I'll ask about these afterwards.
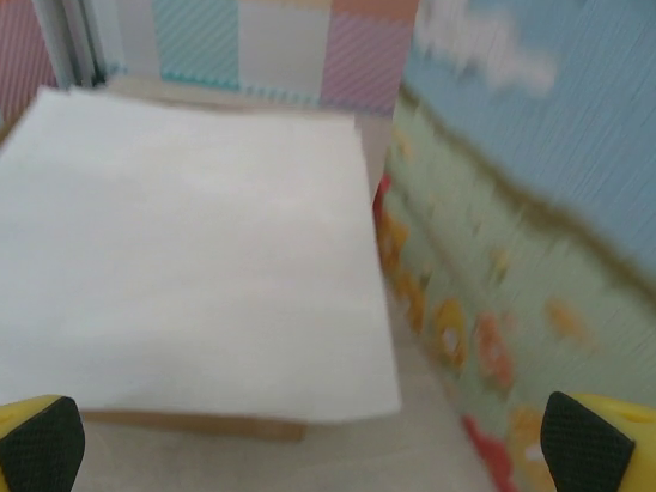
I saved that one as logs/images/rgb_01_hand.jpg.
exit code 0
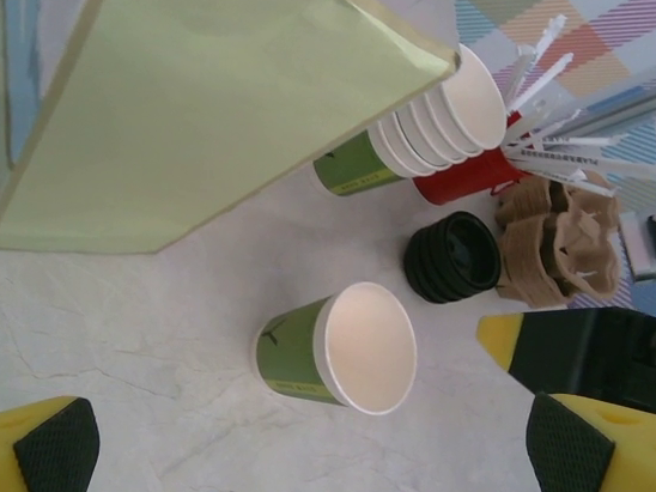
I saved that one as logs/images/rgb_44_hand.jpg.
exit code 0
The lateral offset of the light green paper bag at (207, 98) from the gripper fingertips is 3 cm to the left.
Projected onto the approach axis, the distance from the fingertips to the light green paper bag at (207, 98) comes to 9 cm.
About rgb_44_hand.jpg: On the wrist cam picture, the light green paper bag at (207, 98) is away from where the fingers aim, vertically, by 5 cm up.
